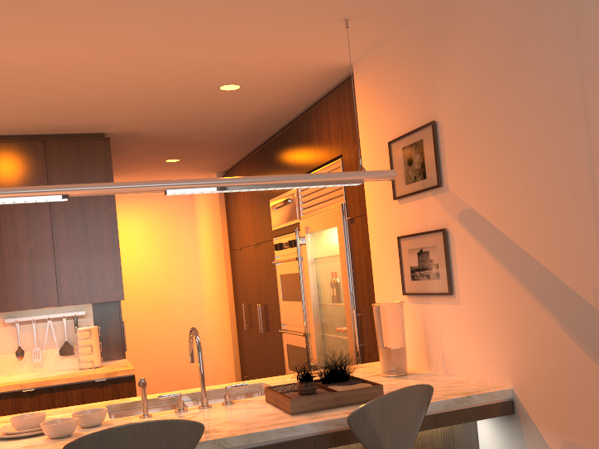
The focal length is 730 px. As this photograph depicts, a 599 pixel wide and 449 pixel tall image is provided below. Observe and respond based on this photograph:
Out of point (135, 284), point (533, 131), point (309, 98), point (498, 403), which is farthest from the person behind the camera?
point (135, 284)

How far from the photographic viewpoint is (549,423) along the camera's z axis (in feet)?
8.57

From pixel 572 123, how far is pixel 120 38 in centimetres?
207

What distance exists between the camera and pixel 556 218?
8.24 feet

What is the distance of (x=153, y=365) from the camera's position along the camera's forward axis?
908 cm

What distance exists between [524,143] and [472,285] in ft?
2.29

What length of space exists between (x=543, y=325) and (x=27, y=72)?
281 centimetres

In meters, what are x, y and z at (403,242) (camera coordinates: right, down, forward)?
(0.52, 0.09, 3.65)

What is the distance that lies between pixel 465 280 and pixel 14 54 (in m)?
2.33

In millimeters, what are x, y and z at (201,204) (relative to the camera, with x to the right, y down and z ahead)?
(-1168, -234, 8865)

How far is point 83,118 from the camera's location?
493 cm

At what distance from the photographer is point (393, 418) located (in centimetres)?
231

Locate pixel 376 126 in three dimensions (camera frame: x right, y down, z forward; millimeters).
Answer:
(412, -522, 3909)

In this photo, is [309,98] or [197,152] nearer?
[309,98]

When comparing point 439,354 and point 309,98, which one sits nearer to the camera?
point 439,354

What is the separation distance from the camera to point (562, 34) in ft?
7.97

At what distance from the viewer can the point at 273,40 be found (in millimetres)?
3645

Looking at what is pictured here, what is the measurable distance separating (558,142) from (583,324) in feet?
2.04

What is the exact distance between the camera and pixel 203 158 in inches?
271

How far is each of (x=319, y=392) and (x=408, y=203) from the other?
116 centimetres

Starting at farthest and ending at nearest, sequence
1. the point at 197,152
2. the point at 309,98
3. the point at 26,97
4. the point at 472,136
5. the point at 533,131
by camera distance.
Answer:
the point at 197,152 → the point at 309,98 → the point at 26,97 → the point at 472,136 → the point at 533,131

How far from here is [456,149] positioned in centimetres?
314

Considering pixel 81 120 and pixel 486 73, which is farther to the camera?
pixel 81 120
